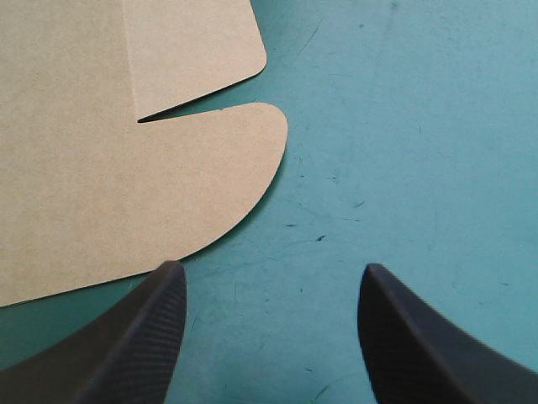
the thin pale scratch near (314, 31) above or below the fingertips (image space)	above
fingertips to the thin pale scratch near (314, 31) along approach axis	24.0 centimetres
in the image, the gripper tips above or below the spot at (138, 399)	above
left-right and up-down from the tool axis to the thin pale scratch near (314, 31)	3.4 centimetres to the right / 6.8 centimetres up
